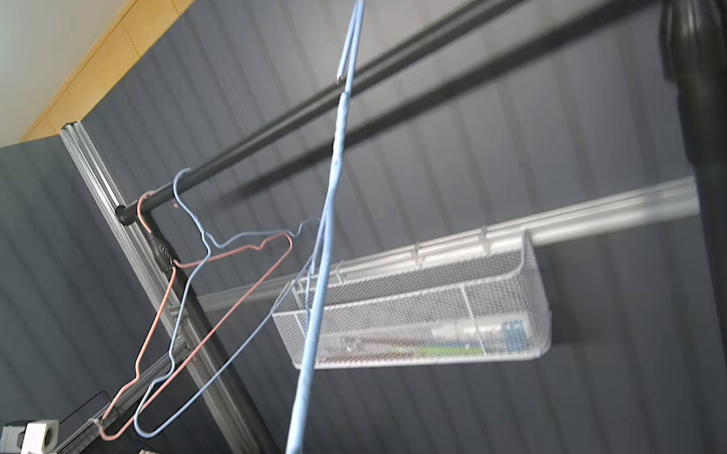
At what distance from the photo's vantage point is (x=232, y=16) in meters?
0.60

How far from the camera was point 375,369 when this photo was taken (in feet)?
2.52

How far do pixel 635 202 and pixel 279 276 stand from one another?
0.55m

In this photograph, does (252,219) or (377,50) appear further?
(252,219)

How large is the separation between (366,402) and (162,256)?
515mm

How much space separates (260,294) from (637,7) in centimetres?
67.7

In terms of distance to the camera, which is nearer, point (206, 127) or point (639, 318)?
point (639, 318)

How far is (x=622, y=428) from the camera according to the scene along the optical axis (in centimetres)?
63.6

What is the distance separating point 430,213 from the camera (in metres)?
0.61

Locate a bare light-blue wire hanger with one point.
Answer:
[315,322]

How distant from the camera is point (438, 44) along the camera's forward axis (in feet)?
1.10

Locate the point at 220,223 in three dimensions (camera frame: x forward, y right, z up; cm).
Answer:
(77.0, -30.0, 0.6)

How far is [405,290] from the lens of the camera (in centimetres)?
63.9

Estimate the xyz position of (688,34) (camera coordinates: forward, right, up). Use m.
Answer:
(0.288, 0.192, 0.107)

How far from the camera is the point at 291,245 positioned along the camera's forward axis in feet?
2.38

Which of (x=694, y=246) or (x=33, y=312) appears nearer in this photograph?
(x=694, y=246)

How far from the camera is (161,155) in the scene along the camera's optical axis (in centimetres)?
75.6

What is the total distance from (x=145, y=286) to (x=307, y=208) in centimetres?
50.9
